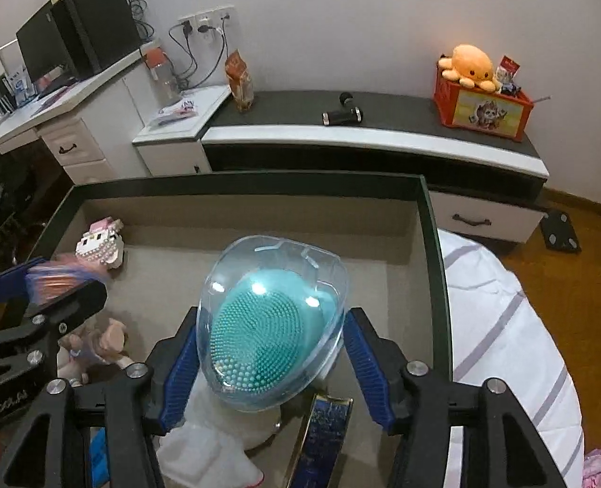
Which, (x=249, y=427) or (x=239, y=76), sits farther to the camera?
(x=239, y=76)

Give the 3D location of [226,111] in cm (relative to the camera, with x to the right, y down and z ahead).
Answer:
(-26.9, -49.8, 98.3)

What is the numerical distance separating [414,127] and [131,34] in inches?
43.80

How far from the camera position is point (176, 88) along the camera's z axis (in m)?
1.010

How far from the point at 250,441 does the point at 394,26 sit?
1.107 m

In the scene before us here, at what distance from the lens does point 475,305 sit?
0.161 metres

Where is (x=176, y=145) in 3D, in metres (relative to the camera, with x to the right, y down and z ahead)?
(-0.419, -0.340, 0.890)

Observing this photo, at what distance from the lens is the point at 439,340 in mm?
112

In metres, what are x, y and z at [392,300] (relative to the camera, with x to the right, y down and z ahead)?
(0.057, 0.035, 0.171)

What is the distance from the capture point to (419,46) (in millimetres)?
788

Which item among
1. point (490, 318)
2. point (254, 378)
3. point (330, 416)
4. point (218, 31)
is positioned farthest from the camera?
point (218, 31)

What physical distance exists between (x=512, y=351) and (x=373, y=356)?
0.130m

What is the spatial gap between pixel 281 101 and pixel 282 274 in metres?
1.026

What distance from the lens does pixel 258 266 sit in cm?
11.0

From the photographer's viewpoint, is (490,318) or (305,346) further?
(490,318)

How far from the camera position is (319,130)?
2.721 feet

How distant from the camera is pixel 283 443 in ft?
0.416

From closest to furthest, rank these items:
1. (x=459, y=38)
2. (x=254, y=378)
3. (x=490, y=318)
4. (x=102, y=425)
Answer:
1. (x=102, y=425)
2. (x=254, y=378)
3. (x=490, y=318)
4. (x=459, y=38)

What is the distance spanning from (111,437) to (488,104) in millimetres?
1036

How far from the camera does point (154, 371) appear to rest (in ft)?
0.228

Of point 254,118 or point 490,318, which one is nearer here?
point 490,318

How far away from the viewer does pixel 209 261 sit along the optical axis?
0.202 metres

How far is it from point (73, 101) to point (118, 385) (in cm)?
96.6
